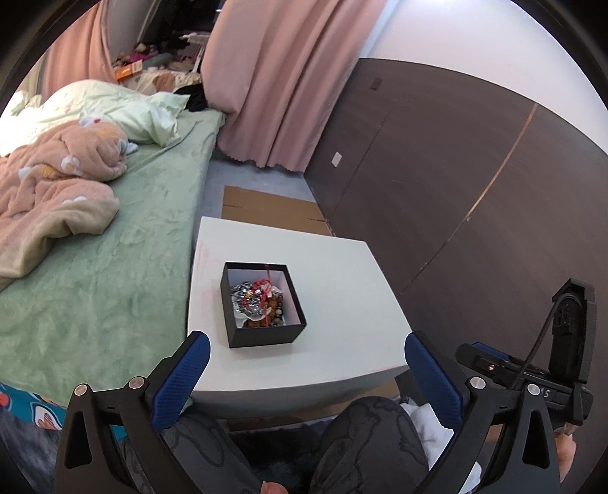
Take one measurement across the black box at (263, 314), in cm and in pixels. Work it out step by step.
Real span ~ 12.7 cm
Edges: (258, 263), (267, 345)
Span in pixels = sqrt((267 - 258)**2 + (345 - 263)**2) = 82 px
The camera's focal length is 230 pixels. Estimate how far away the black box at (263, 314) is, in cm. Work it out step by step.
Depth = focal length * real span / span in pixels = 230 * 12.7 / 82 = 35.6 cm
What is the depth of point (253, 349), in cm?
31.5
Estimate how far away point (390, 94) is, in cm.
100.1
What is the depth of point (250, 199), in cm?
140.9
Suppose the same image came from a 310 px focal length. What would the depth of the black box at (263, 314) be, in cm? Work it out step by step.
Depth = focal length * real span / span in pixels = 310 * 12.7 / 82 = 48.0 cm
